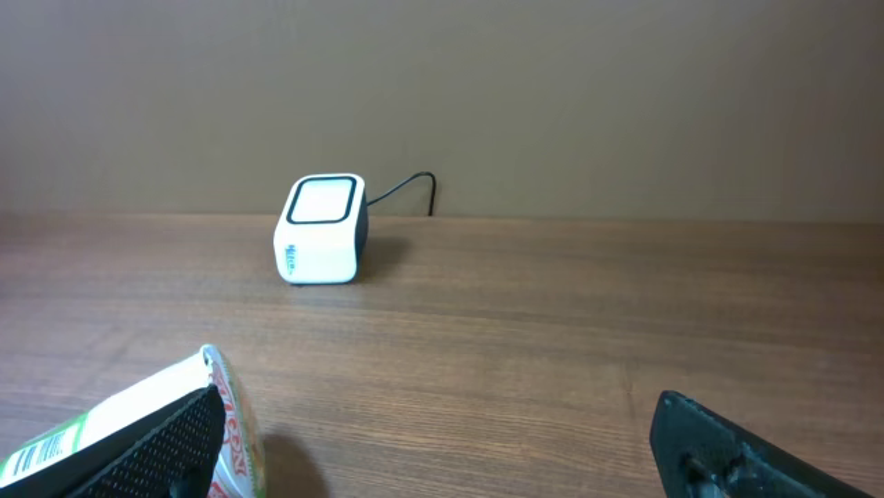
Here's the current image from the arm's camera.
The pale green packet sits 7.3 in from the gripper's fingertips.
